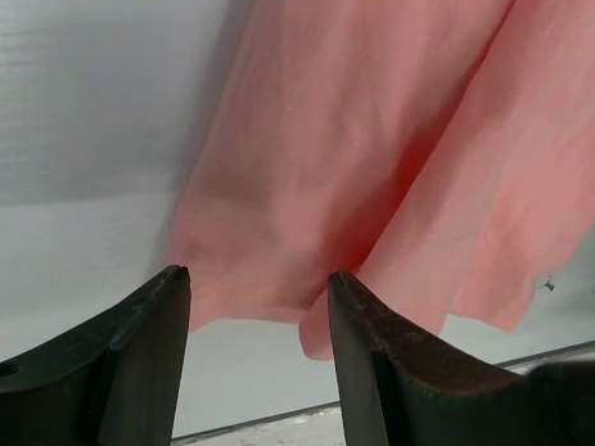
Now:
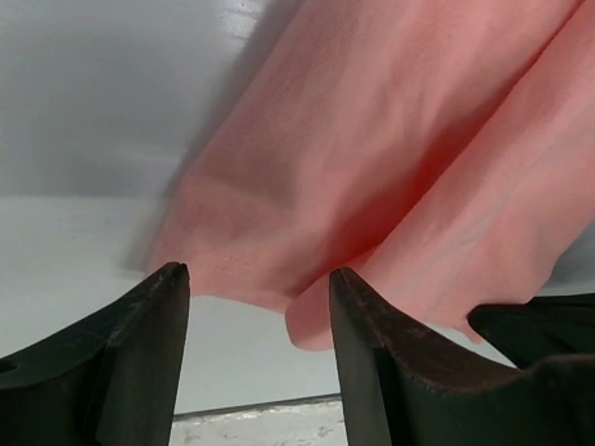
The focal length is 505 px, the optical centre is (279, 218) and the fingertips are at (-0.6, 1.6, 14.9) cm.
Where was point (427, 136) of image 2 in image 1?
[395, 146]
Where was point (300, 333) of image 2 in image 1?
[313, 344]
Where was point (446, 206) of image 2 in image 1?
[421, 211]
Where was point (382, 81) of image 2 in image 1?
[331, 104]
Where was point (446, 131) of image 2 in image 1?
[415, 139]
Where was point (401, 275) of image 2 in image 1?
[392, 282]
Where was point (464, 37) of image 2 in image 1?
[407, 45]
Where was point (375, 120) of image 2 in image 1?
[336, 137]
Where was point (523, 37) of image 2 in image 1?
[467, 36]
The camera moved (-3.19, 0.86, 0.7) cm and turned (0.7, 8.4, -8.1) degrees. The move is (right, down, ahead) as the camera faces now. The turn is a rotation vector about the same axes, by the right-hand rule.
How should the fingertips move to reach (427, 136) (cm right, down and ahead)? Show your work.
In image 1: (395, 146)
Lens distortion: small
With the camera's turn undone = (395, 146) rotated by (-0.7, -8.4, 8.1) degrees = (327, 165)
Disparity in x = 327 - 427 = -100 px
Pixels from centre = 327 - 279 = 48 px
Depth = (focal length · move right - pixels from centre · move ahead) / disparity = (505 · (-3.19) - 48 · 0.7) / (-100) = (-1610.95 - 33.6) / (-100) = -1644.55 / (-100) = 16.4 cm
Right of the camera = (x - centre x) · depth / focal length = (427 - 279) · 16.4 / 505 = 4.8 cm
Down from the camera = (y - centre y) · depth / focal length = (136 - 218) · 16.4 / 505 = -2.7 cm
Offset = (right, down, depth) - fingertips = (4.8, -2.7, 16.4) - (-0.6, 1.6, 14.9) = (5.4, -4.3, 1.5) cm
Is that point where the fingertips would close? no
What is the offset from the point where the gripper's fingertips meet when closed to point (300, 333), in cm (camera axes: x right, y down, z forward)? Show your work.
In image 1: (313, 344)
Lens distortion: small
With the camera's turn undone = (313, 344) rotated by (-0.7, -8.4, 8.1) degrees = (220, 349)
Disparity in x = 220 - 300 = -80 px
Pixels from centre = 220 - 279 = -59 px
Depth = (focal length · move right - pixels from centre · move ahead) / disparity = (505 · (-3.19) - (-59) · 0.7) / (-80) = (-1610.95 - (-41.3)) / (-80) = -1569.65 / (-80) = 19.6 cm
Right of the camera = (x - centre x) · depth / focal length = (300 - 279) · 19.6 / 505 = 0.8 cm
Down from the camera = (y - centre y) · depth / focal length = (333 - 218) · 19.6 / 505 = 4.5 cm
Offset = (right, down, depth) - fingertips = (0.8, 4.5, 19.6) - (-0.6, 1.6, 14.9) = (1.4, 2.9, 4.7) cm
Is that point where the fingertips would close? no
